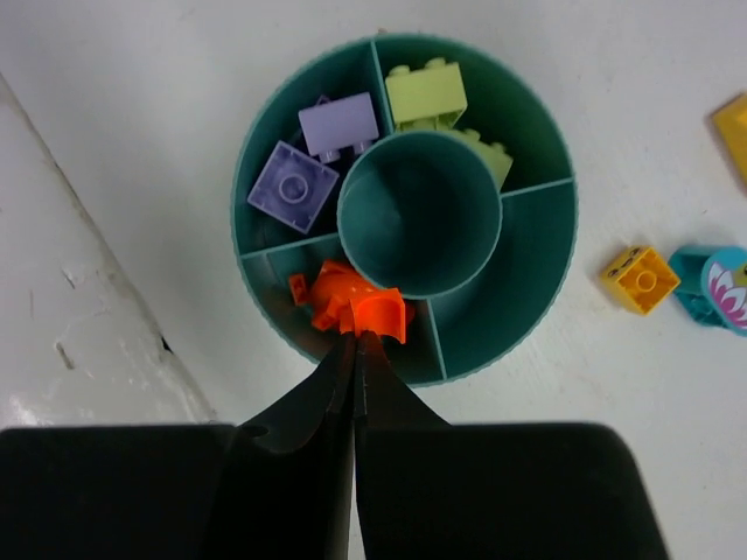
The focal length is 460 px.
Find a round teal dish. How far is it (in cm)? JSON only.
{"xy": [468, 323], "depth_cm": 24.6}
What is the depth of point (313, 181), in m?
0.212
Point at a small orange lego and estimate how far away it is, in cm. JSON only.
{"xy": [639, 279], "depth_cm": 29.2}
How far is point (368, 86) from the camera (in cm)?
20.3
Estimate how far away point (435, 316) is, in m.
0.262
